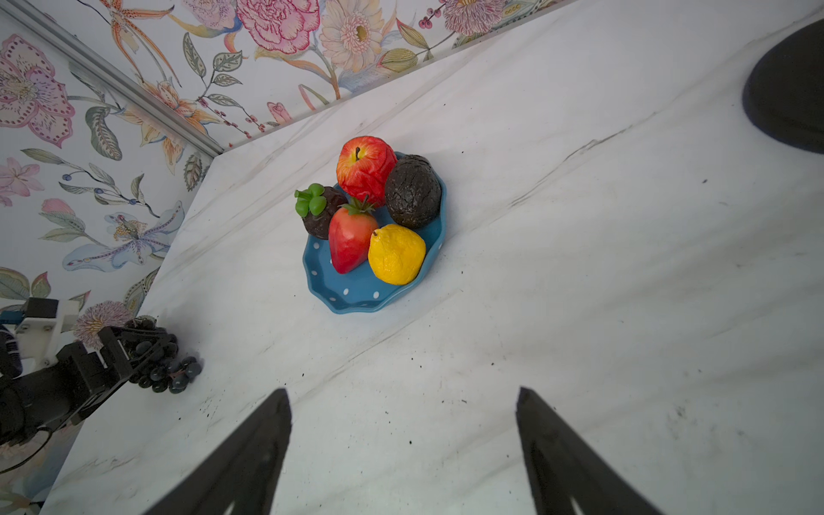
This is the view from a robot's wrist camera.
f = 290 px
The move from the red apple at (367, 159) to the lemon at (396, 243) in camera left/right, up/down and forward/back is 1 inch to the right, 3 inches down and 2 inches back.
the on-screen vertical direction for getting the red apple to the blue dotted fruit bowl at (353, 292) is down
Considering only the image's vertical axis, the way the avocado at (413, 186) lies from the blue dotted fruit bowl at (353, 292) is up.
